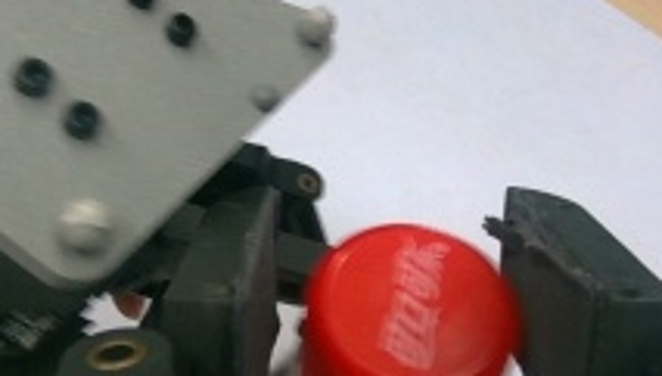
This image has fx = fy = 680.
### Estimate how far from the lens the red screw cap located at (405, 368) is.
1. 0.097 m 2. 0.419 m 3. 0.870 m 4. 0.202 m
1

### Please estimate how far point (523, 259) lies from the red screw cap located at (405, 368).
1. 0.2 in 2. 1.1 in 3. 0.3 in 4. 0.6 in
2

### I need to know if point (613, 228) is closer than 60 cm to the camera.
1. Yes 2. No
1

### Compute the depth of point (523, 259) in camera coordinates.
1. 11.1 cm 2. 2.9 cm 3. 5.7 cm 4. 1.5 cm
1

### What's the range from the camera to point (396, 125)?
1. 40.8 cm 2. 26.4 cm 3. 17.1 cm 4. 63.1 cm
1

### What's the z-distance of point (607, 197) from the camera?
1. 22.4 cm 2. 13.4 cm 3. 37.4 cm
3

